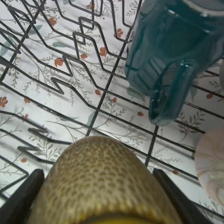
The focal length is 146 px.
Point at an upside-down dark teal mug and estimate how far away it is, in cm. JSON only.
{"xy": [185, 36], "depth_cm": 9.9}
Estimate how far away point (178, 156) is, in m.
0.20
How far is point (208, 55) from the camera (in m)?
0.10
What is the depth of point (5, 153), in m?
0.21
